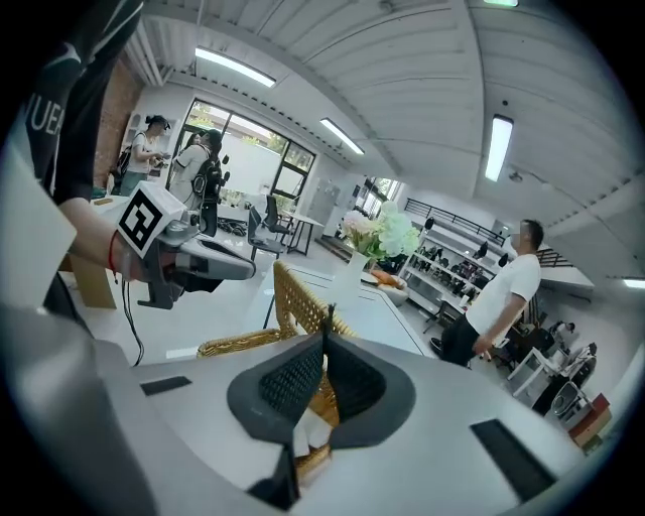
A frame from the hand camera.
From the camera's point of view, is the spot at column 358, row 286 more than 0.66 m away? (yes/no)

no

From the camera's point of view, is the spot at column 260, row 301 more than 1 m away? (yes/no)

no

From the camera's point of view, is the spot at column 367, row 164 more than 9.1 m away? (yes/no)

no

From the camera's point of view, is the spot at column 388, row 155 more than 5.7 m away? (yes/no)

no

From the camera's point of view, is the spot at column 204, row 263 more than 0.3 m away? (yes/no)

no

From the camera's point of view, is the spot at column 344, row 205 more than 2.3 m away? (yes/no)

yes

